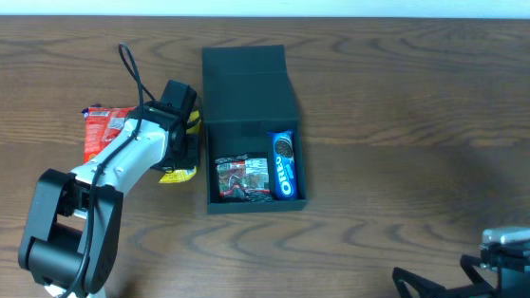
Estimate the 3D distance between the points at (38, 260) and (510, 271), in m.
0.517
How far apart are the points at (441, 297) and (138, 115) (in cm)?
45.7
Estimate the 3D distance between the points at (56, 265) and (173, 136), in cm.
26.5
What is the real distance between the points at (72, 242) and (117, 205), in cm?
6.9
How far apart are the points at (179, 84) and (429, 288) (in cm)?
48.4
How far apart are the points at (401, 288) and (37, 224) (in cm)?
41.0
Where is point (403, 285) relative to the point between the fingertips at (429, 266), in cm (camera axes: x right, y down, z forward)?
-4.3, 1.5, -2.8
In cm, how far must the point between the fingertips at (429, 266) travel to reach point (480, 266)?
5.5
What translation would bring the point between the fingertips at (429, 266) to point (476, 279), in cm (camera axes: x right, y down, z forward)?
5.3, 1.5, -0.5
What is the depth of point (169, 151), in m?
0.678
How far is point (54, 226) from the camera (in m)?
0.499
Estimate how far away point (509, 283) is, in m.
0.474
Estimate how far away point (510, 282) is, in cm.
47.3
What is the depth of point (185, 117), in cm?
74.8
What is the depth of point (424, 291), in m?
0.431
